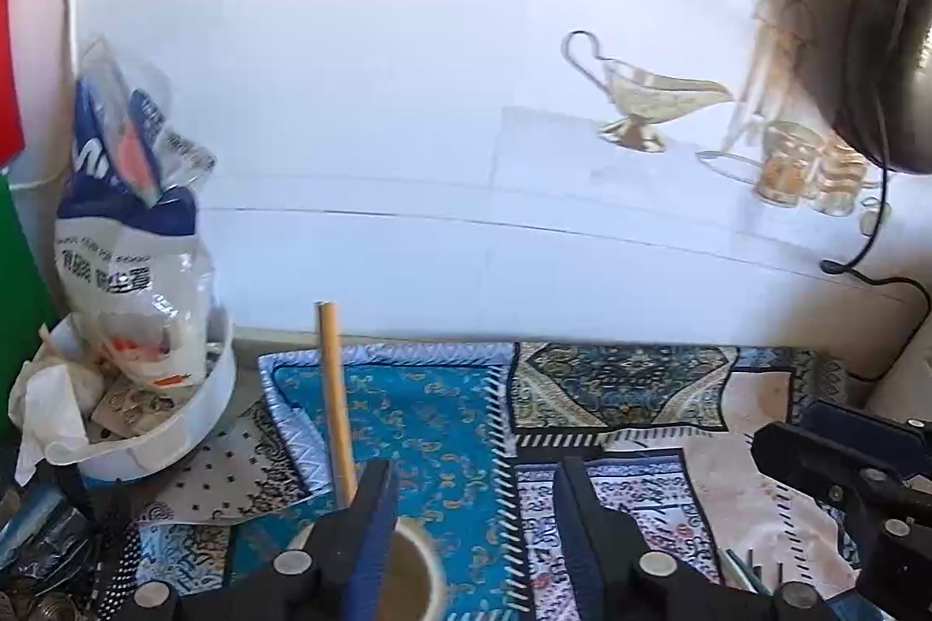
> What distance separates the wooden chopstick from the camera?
Around 25.2 cm.
